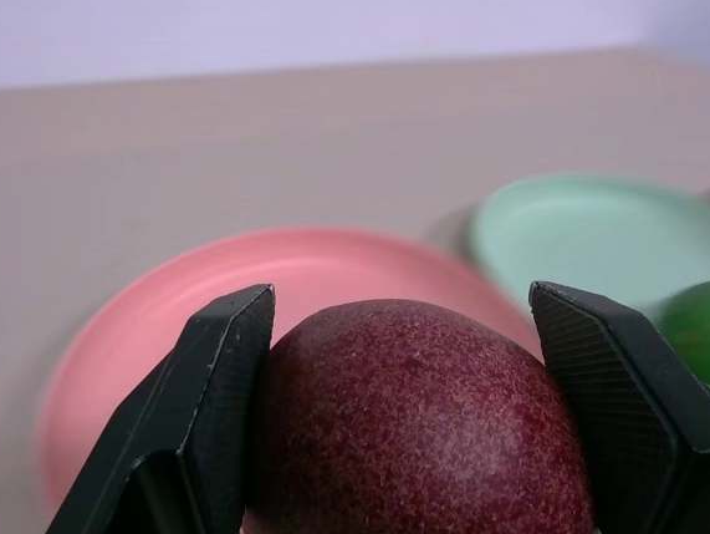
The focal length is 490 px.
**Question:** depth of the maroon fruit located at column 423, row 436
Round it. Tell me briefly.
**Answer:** The maroon fruit located at column 423, row 436 appears at a camera distance of 7 centimetres.

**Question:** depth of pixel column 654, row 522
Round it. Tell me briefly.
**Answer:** Pixel column 654, row 522 appears at a camera distance of 6 centimetres.

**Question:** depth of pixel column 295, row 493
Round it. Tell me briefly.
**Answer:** Pixel column 295, row 493 appears at a camera distance of 7 centimetres.

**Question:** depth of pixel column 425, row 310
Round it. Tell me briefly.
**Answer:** Pixel column 425, row 310 appears at a camera distance of 9 centimetres.

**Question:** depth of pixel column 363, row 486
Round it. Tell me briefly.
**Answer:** Pixel column 363, row 486 appears at a camera distance of 7 centimetres.

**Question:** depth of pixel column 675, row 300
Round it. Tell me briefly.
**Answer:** Pixel column 675, row 300 appears at a camera distance of 21 centimetres.

